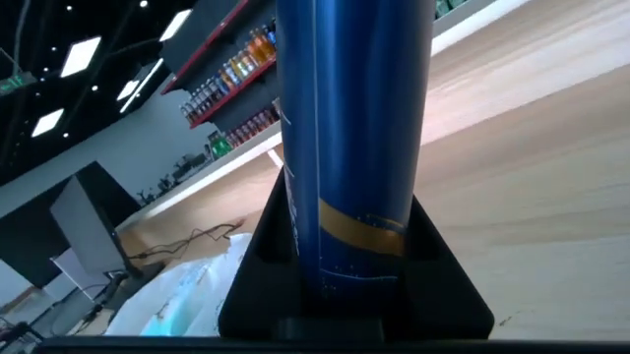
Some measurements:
**Question:** What's the distance to the surface at (523, 336) from the camera position? Measure in inches.
**Answer:** 8.4 in

**Question:** What's the distance to the surface at (160, 258) from the camera position? Measure in inches.
**Answer:** 43.1 in

**Question:** What's the distance to the surface at (264, 157) from the camera position? Measure in inches.
**Answer:** 28.5 in

**Question:** What's the distance to the surface at (554, 181) from the camera position? Measure in inches.
**Answer:** 11.9 in

**Question:** What's the distance to the surface at (551, 98) from the camera position? Measure in inches.
**Answer:** 16.4 in

**Question:** What's the distance to the surface at (139, 249) from the camera position? Measure in inches.
**Answer:** 52.6 in

**Question:** Straight-line distance, the surface at (523, 336) to the surface at (554, 181)? Measure in inches.
**Answer:** 6.3 in

